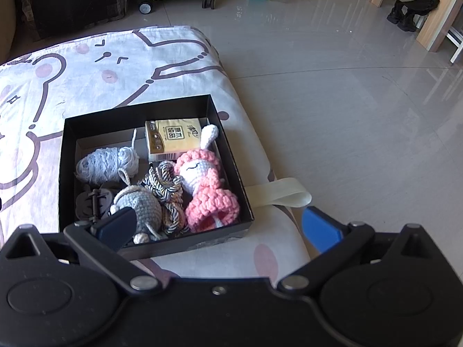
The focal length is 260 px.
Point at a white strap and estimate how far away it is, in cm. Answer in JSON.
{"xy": [284, 191], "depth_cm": 32.8}
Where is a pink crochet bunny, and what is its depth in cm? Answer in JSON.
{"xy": [213, 207], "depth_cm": 24.6}
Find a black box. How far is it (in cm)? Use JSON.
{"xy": [109, 127], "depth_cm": 32.5}
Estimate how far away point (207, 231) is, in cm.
23.0
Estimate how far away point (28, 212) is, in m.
0.276
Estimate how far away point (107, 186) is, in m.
0.285
